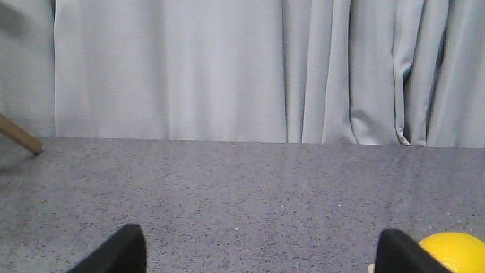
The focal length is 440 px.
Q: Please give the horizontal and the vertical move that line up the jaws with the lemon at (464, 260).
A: I'd say 15.6 centimeters right and 13.9 centimeters down.
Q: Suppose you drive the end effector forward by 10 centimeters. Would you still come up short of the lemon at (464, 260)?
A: yep
